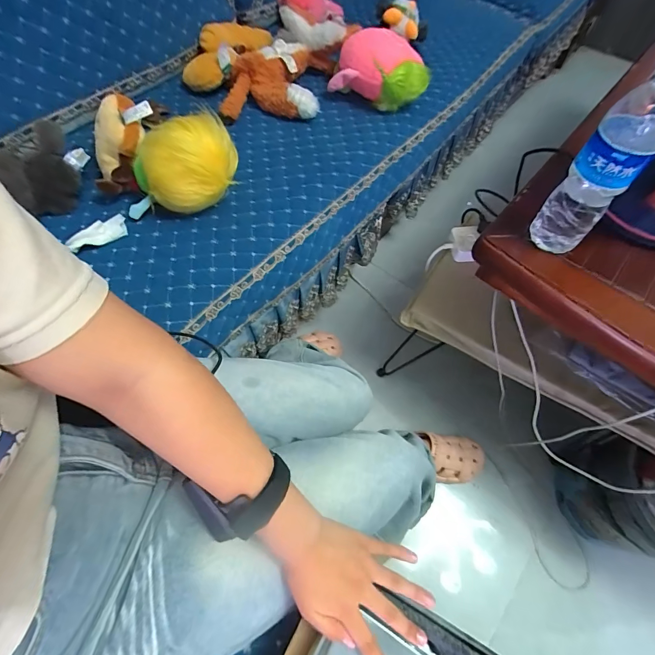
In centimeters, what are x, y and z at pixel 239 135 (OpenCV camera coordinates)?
(-18.7, -40.9, 74.7)

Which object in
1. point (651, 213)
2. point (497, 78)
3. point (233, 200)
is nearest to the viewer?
point (651, 213)

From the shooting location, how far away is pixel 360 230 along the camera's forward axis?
2.627ft

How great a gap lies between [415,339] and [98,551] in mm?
816

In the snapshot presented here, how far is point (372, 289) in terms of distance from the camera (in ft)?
3.600

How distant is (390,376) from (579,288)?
22.53 inches

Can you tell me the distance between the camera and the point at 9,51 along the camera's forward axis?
59.7cm

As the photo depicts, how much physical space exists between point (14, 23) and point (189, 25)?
351mm

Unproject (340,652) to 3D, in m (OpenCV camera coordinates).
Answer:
(0.012, 0.306, 0.330)

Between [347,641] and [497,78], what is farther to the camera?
[497,78]

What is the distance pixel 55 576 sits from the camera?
10.14 inches

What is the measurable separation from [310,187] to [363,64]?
292 millimetres

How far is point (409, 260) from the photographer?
1130 millimetres

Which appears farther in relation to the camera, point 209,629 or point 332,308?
point 332,308

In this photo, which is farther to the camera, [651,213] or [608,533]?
[608,533]

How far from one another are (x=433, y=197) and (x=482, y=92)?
1.186 feet

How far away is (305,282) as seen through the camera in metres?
0.730

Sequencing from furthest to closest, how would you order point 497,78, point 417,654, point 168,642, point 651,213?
point 497,78, point 651,213, point 417,654, point 168,642

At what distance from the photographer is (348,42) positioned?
754mm

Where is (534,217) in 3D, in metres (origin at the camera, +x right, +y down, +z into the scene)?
(0.290, -0.153, 0.491)

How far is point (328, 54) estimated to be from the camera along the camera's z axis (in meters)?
0.820

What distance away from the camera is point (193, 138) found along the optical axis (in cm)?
55.4

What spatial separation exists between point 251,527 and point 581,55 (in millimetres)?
2227
